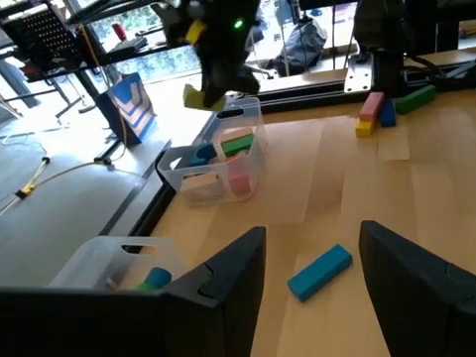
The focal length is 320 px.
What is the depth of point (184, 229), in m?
0.486
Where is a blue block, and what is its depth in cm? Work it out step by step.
Location: (318, 273)
Edges: (292, 294), (347, 251)
Apparent size = √((347 - 292)² + (294 - 251)²) = 70 px
Actual size ≈ 7.8 cm
Distance from the camera = focal length × actual size / apparent size = 320 × 7.8 / 70 = 35.7 cm
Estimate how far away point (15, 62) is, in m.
3.539
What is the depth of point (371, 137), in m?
0.534
